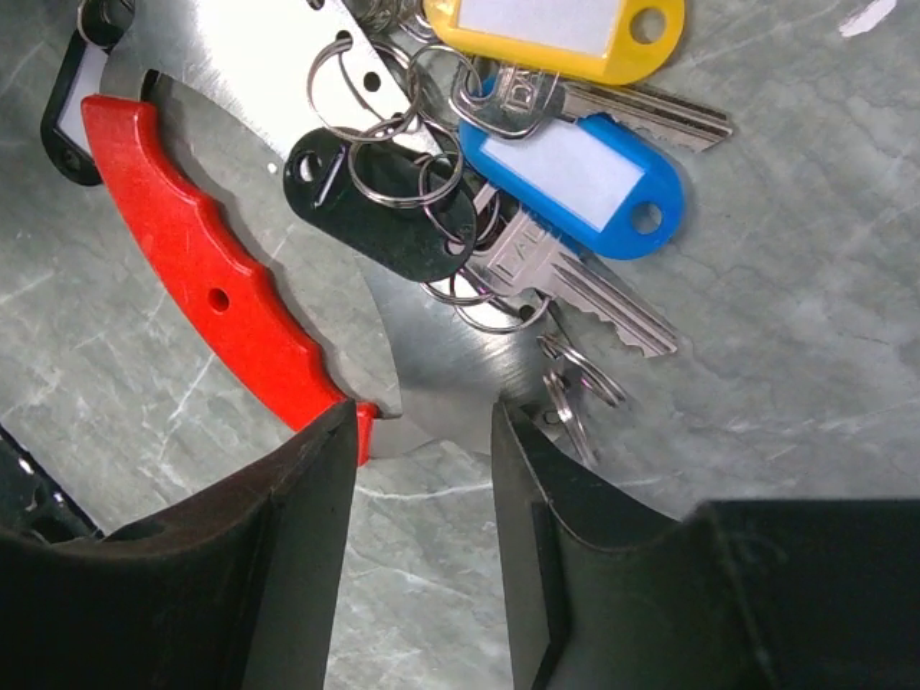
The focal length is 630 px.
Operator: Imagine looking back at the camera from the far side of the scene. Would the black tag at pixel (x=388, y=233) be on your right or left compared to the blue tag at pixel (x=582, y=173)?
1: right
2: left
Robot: 1: right
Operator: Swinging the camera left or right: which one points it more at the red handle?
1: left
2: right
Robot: 1: left
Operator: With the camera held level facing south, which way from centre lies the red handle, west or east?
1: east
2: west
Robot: 1: east
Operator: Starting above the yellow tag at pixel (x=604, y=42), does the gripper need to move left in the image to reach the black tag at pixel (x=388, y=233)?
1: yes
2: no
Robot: 1: yes
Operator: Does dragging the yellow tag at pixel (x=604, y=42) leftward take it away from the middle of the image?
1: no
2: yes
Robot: 1: no
